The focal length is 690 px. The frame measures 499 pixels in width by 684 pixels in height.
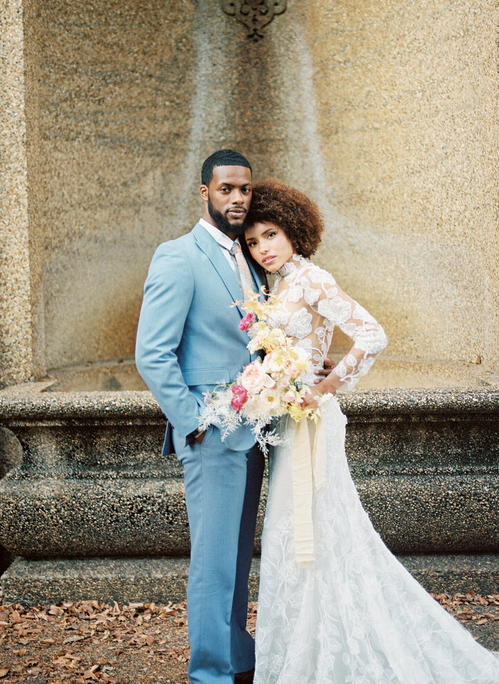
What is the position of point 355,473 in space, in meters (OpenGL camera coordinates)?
(0.58, -0.72, -3.77)

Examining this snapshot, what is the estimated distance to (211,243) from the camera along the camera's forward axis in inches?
102

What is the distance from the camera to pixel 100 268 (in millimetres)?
5389

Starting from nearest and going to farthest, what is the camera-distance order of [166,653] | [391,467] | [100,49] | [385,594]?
[385,594] → [166,653] → [391,467] → [100,49]

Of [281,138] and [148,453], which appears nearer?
[148,453]

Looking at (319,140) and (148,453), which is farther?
(319,140)

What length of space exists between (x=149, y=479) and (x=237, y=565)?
1.24 m

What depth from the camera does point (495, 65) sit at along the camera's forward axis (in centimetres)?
410

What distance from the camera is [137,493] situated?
3.70 meters

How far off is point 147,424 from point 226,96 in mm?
3353

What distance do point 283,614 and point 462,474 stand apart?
1.62 metres

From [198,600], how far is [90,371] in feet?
9.43

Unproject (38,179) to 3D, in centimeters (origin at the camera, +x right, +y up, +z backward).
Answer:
(-134, 103, -436)

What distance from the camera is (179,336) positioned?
2.44 meters

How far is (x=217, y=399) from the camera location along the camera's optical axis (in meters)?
2.46

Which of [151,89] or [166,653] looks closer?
[166,653]

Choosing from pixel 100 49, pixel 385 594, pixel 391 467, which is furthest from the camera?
pixel 100 49

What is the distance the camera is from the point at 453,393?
365cm

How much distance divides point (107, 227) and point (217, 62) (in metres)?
1.76

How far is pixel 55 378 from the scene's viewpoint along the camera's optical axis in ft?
14.8

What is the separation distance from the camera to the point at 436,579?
3.67 m

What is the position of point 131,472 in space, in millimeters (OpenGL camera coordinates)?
(-655, -722, -3824)

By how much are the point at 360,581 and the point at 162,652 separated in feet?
3.93
